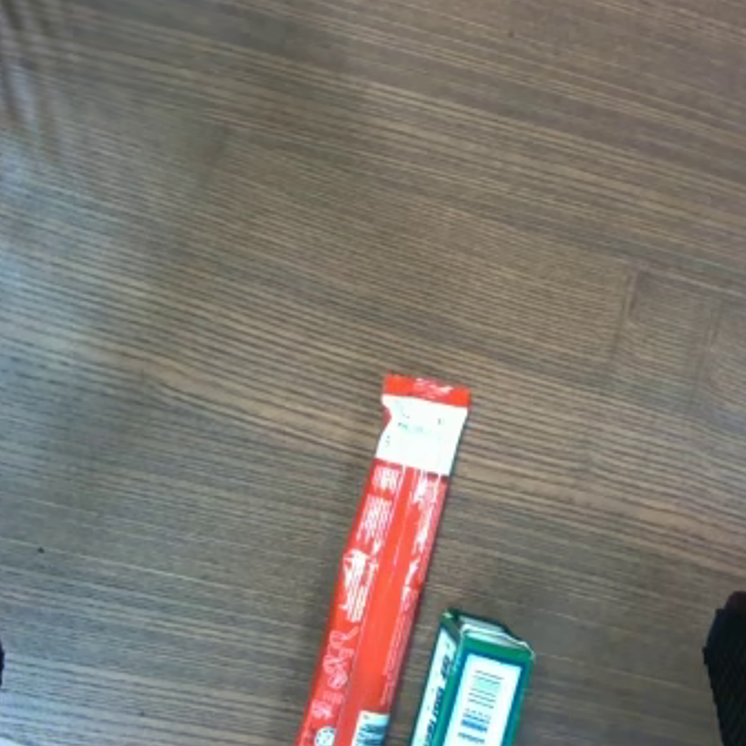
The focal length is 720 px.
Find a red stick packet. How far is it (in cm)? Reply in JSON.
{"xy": [428, 408], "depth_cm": 25.3}
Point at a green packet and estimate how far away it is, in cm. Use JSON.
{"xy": [481, 658], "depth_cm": 22.4}
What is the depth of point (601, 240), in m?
0.277
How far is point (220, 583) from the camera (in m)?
0.248
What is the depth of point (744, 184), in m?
0.288
